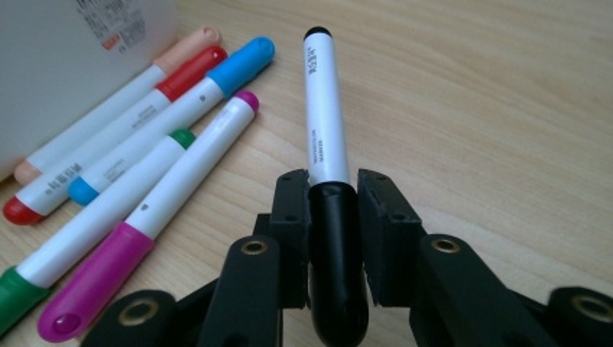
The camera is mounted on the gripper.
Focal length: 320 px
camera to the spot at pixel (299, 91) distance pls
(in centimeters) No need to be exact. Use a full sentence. The spot at pixel (299, 91) appears at a camera distance of 19 centimeters.
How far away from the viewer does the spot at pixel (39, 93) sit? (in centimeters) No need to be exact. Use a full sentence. Relative to the camera, the spot at pixel (39, 93) sits at a depth of 14 centimeters.
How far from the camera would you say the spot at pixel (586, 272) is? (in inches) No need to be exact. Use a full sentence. The spot at pixel (586, 272) has a depth from the camera of 5 inches.
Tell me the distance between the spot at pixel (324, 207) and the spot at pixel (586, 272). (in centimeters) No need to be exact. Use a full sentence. The segment joining the spot at pixel (324, 207) and the spot at pixel (586, 272) has a length of 12 centimeters.
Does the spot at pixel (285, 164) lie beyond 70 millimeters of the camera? Yes
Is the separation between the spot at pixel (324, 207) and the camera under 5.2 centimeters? No
